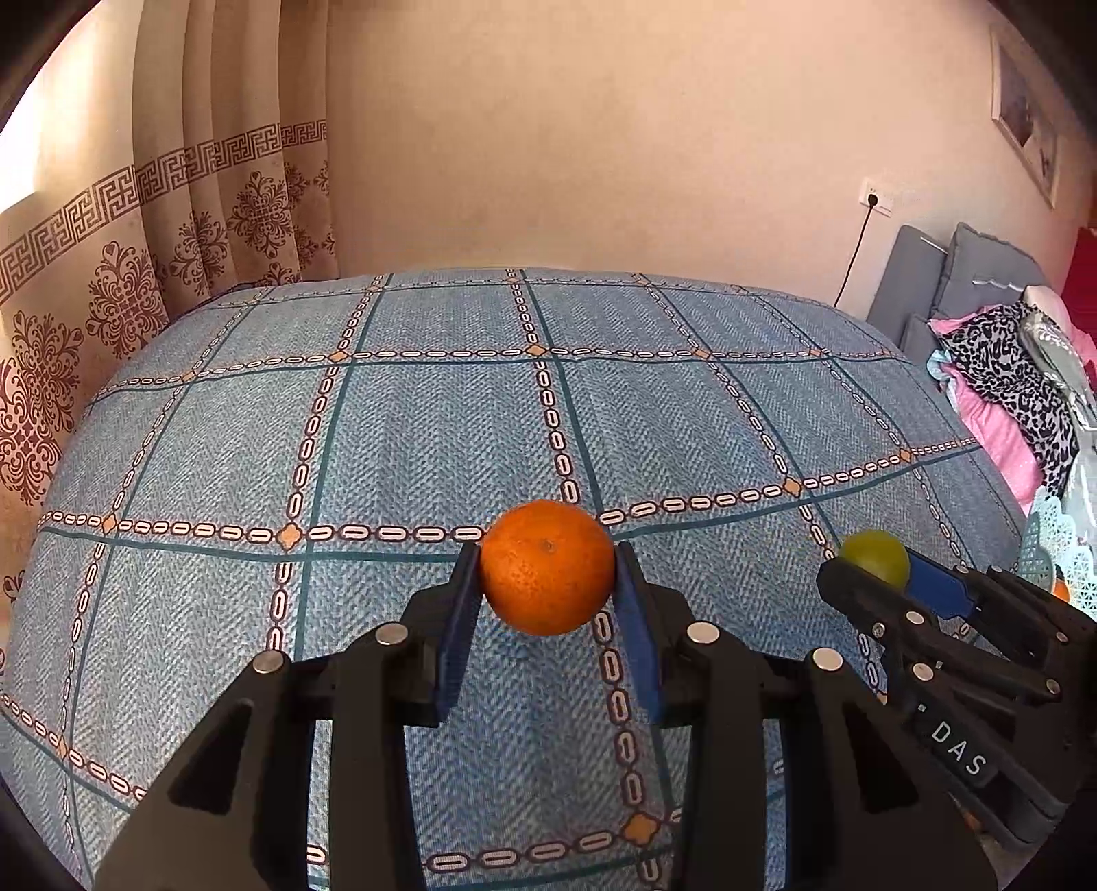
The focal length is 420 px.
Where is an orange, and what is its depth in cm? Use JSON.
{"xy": [546, 555], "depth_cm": 10.6}
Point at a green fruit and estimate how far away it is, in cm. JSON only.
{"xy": [877, 552], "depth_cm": 11.9}
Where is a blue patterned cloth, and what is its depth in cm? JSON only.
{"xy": [299, 459], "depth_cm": 18.7}
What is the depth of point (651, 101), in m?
0.71
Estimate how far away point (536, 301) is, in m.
0.33
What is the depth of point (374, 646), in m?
0.07
